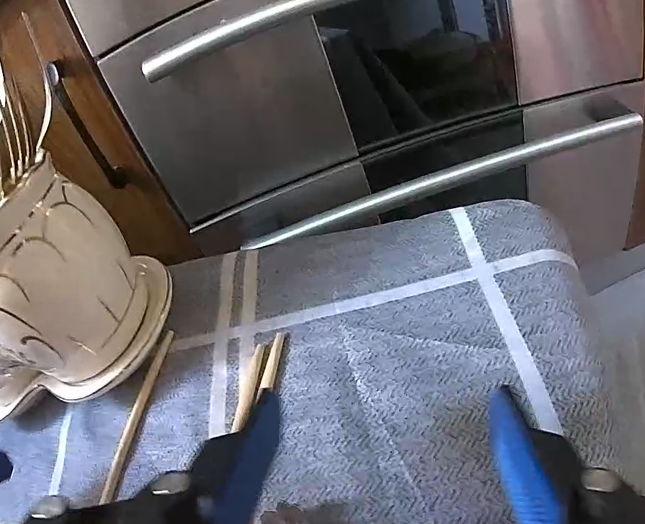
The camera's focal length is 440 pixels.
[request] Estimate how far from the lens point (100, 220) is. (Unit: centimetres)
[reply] Somewhere near 19.4 centimetres.
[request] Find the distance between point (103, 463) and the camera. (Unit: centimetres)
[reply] I'd estimate 18.6 centimetres.
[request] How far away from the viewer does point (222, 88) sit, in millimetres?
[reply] Its depth is about 382 millimetres.
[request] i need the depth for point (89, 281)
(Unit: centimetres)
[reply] Point (89, 281) sits about 18.0 centimetres away.
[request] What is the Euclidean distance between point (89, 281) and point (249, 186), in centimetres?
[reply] approx 28.9 centimetres
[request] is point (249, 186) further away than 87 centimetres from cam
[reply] no
